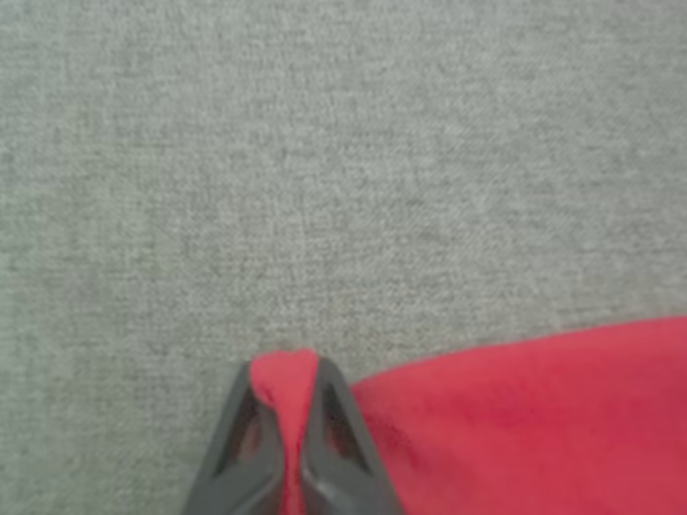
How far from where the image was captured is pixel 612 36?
0.15 m

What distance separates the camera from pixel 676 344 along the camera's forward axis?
0.11 m

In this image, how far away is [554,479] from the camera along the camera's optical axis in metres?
0.10

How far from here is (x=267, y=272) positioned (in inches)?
4.17

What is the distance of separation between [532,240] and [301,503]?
6.5 cm

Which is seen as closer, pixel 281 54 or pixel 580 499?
pixel 580 499

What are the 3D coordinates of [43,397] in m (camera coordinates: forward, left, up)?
(0.090, 0.044, -0.020)

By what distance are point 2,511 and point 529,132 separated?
4.41 inches

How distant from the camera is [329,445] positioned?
8.5 centimetres

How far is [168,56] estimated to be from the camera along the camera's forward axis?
0.13 metres

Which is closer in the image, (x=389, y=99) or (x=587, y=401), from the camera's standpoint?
(x=587, y=401)

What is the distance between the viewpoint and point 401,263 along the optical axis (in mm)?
111

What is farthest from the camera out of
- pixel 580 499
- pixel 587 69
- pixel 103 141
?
pixel 587 69

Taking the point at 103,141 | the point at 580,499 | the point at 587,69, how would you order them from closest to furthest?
the point at 580,499, the point at 103,141, the point at 587,69

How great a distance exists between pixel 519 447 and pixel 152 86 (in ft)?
0.30

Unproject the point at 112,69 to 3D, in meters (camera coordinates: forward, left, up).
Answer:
(0.123, 0.043, 0.035)

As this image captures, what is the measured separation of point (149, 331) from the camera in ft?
0.32

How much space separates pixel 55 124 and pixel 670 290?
11.1cm

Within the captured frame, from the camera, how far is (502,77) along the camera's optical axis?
0.14 meters

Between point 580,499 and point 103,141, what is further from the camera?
point 103,141

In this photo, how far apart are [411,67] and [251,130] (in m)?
0.04

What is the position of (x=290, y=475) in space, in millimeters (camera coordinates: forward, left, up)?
(80, 7, -28)

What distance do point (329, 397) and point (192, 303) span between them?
0.090 feet
